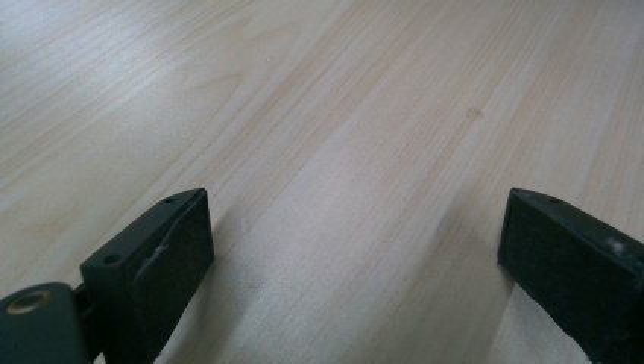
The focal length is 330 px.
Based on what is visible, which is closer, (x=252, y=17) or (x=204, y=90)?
(x=204, y=90)

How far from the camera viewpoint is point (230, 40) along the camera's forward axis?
0.146 metres

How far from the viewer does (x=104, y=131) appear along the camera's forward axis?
0.403 ft

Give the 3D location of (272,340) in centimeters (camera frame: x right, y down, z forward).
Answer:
(-1.4, 4.3, 9.0)

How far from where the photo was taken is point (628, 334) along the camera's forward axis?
0.057m

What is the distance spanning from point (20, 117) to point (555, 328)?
19.6 cm

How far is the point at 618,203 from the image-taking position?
11.0 centimetres

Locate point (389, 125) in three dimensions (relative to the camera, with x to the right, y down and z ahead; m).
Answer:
(0.025, -0.021, 0.124)

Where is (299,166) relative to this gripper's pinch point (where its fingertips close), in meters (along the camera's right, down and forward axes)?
(-0.017, -0.013, 0.002)

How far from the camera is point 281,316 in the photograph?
0.304 ft

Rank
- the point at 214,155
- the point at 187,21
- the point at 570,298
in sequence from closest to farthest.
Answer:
the point at 570,298
the point at 214,155
the point at 187,21

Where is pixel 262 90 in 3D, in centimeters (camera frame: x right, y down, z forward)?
(-2.4, -3.7, 13.2)

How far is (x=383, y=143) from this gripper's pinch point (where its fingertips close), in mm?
26

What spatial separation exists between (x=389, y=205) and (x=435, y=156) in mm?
26

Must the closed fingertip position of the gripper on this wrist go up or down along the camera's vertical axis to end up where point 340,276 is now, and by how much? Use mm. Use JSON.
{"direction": "down", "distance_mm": 21}

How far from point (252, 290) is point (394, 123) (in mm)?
77

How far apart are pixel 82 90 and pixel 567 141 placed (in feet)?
0.622

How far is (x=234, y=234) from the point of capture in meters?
0.104

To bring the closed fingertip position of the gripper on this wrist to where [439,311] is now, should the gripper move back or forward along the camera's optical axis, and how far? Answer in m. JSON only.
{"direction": "back", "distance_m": 0.020}

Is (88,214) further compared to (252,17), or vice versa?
(252,17)

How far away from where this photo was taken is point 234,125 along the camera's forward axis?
0.406ft

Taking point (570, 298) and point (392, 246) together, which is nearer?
point (570, 298)

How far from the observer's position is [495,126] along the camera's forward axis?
124mm

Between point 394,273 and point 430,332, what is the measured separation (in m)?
0.018

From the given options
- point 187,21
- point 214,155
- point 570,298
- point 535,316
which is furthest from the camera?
point 187,21

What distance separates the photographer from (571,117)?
0.127m

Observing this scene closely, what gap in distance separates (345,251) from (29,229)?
0.101 metres
